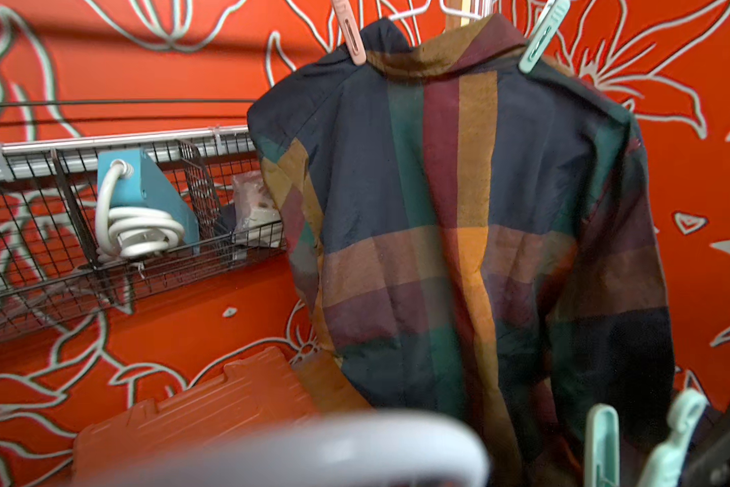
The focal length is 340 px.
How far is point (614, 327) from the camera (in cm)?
32.4
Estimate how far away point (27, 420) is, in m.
0.418
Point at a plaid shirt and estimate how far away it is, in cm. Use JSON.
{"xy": [457, 177], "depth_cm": 31.4}
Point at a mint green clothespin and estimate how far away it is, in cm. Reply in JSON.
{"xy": [558, 4], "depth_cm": 28.9}
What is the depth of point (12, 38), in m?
0.326
